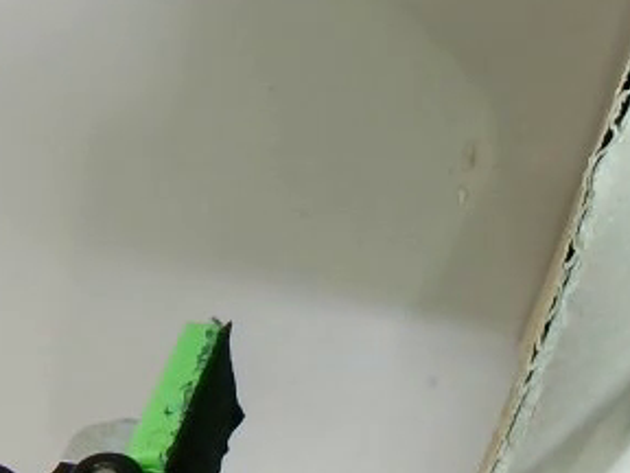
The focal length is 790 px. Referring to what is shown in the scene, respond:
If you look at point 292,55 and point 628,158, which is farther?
point 292,55

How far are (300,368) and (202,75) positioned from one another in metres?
0.114

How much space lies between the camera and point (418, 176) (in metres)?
0.271

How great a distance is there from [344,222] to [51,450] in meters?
0.149

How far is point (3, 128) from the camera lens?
9.87 inches

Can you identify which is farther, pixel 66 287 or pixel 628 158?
pixel 66 287

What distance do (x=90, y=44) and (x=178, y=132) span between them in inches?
1.60

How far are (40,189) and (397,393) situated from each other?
0.152 metres

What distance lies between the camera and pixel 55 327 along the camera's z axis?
0.279 metres

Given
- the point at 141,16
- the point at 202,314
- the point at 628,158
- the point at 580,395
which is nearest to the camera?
the point at 628,158

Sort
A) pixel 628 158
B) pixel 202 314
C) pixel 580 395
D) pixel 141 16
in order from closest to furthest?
pixel 628 158 → pixel 580 395 → pixel 141 16 → pixel 202 314

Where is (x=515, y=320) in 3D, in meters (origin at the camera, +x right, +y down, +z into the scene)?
(0.076, 0.033, 0.297)

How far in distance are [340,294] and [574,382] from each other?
169 millimetres

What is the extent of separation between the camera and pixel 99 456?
0.108 m

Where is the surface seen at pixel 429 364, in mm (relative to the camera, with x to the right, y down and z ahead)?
(43, 49, 300)

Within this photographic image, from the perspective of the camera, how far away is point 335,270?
0.921ft

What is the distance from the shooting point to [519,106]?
26.5 cm

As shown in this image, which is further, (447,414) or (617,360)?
(447,414)

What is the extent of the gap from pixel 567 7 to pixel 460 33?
0.039 meters

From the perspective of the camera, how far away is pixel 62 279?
0.273m

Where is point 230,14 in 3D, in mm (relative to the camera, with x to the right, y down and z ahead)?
(-27, -70, 244)

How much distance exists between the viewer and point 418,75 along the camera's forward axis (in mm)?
257

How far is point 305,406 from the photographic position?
30.1 centimetres
